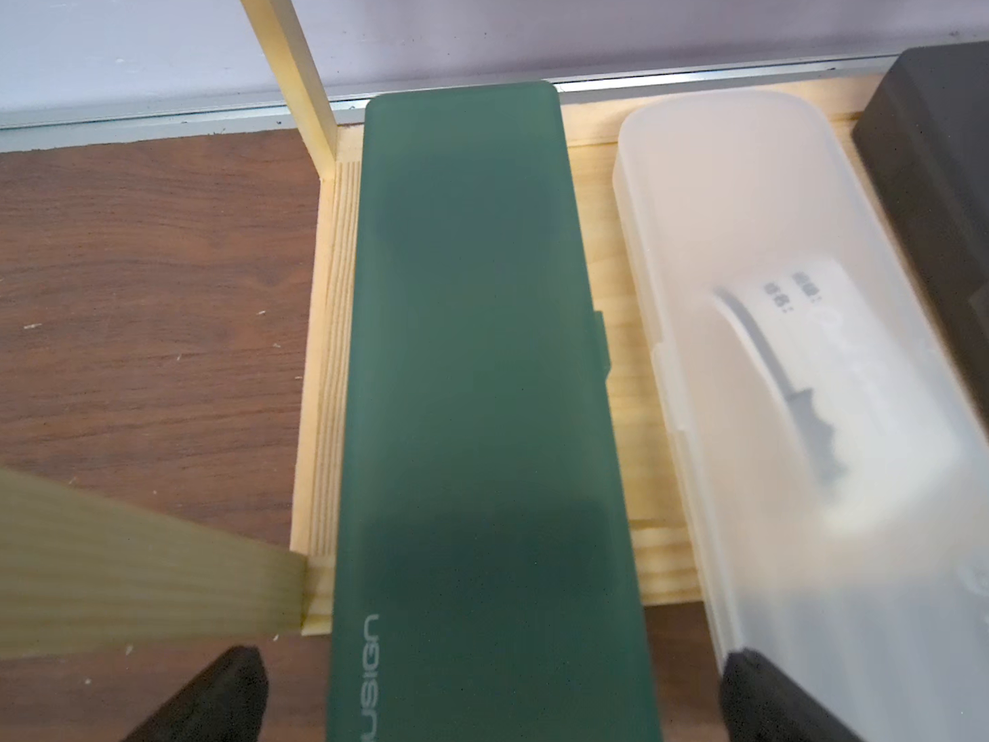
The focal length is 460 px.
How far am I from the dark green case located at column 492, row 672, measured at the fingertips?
0.2 inches
